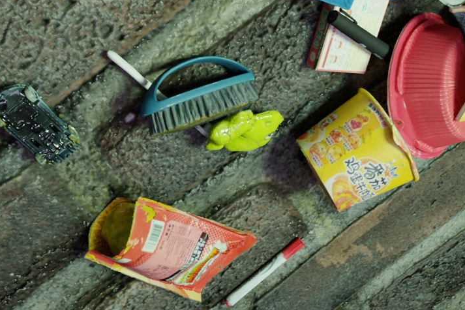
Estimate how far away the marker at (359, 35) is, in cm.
71.4
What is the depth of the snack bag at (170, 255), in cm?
76.4
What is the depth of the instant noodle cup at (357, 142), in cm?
76.6
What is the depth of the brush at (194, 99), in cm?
66.1
